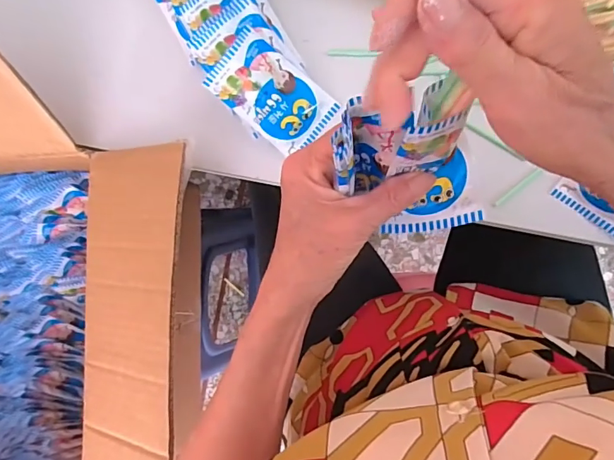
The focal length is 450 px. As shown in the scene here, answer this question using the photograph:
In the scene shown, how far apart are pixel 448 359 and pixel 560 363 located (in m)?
0.095

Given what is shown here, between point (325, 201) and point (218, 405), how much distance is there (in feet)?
0.519

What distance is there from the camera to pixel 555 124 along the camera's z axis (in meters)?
0.180

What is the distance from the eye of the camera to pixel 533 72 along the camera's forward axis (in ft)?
0.563

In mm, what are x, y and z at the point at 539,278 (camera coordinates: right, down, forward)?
(290, 60, 561)

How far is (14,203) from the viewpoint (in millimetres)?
541

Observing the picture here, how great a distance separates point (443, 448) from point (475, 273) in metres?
0.391

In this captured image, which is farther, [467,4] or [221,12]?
[221,12]

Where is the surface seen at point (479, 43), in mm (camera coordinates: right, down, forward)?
(65, -71, 170)

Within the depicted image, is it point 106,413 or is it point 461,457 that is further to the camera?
point 106,413

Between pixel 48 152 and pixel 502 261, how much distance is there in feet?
1.759

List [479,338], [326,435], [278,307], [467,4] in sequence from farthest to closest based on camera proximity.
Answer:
[479,338] → [278,307] → [326,435] → [467,4]

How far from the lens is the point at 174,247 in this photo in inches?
14.30

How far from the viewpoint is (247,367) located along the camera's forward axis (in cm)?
29.7

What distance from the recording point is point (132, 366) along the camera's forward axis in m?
0.382

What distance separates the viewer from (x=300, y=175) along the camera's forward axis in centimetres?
27.0

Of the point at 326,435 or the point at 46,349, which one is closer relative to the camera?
the point at 326,435

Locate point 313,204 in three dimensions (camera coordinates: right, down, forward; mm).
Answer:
(4, -15, 268)

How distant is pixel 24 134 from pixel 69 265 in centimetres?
19.5

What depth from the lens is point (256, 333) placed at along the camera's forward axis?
28.9 cm

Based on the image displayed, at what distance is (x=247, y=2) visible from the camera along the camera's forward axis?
1.248 feet

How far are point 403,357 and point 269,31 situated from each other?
0.299 meters

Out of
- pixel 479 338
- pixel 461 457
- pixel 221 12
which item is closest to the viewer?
pixel 461 457
